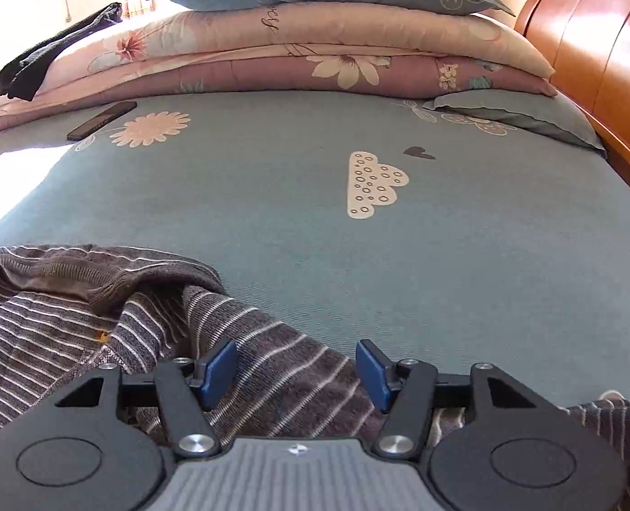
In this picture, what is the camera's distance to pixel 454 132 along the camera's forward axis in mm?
487

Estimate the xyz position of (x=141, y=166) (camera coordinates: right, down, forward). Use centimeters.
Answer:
(-23.1, -12.2, 40.2)

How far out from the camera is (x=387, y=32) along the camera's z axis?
1.727ft

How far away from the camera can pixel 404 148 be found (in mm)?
429

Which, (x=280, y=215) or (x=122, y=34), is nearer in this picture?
(x=280, y=215)

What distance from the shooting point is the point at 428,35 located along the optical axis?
513 millimetres

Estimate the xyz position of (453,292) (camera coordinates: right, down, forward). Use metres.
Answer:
(0.111, 0.029, 0.254)

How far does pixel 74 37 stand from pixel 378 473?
1058 millimetres

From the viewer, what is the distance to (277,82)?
1.995 ft

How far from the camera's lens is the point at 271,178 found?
14.48 inches

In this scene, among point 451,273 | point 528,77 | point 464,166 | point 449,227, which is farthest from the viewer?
point 528,77

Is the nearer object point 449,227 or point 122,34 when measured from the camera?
point 449,227

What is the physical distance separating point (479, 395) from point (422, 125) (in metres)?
0.508

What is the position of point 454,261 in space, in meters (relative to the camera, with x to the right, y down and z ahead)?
(0.122, 0.005, 0.278)

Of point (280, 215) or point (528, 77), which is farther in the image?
point (528, 77)

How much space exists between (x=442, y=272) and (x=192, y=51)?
0.643 m

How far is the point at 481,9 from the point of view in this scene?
0.485 metres

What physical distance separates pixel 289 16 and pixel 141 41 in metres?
0.325

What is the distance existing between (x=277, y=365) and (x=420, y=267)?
6.39 inches

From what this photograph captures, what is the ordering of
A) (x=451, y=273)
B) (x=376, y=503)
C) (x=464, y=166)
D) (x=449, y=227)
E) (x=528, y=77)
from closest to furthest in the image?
(x=376, y=503) < (x=451, y=273) < (x=449, y=227) < (x=464, y=166) < (x=528, y=77)

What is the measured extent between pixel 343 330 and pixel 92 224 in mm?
293

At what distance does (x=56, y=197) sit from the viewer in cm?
35.9

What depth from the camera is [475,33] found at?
1.611 ft
